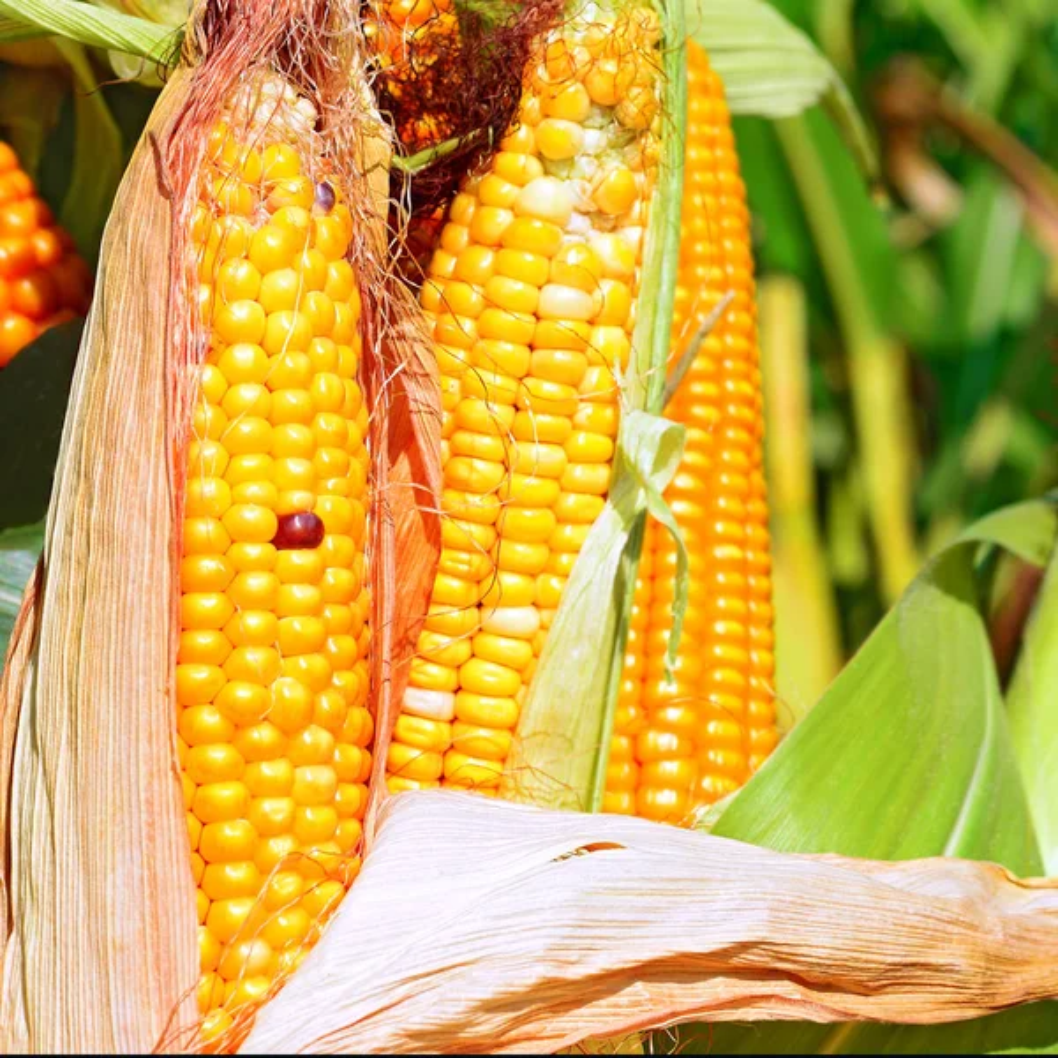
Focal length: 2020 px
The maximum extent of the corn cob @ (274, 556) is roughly 17 cm.
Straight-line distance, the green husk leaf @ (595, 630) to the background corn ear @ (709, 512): 6 cm.
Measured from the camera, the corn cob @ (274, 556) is 37 cm away.
